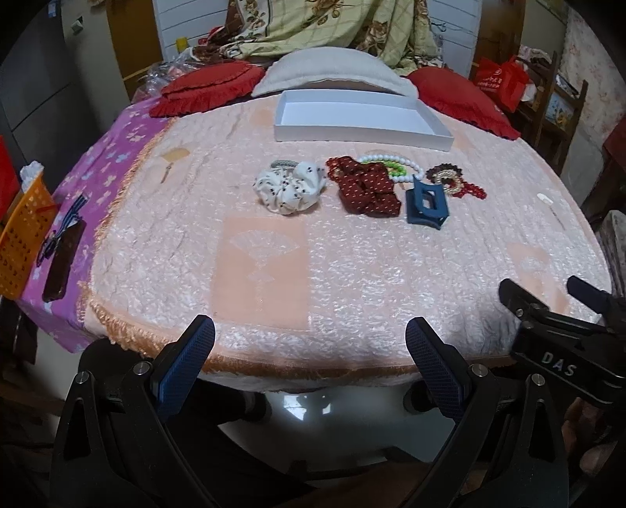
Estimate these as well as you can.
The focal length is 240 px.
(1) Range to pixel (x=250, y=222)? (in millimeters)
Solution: The depth is 280 mm.
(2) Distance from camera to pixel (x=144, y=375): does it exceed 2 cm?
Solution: yes
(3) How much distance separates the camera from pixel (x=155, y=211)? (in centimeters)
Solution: I'd estimate 29.9 cm.
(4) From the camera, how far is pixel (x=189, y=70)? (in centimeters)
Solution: Estimated at 71.8 cm.
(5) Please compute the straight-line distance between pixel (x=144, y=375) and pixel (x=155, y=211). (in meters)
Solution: Just about 0.311 m.
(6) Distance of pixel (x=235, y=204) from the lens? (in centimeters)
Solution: Close to 29.8 cm.
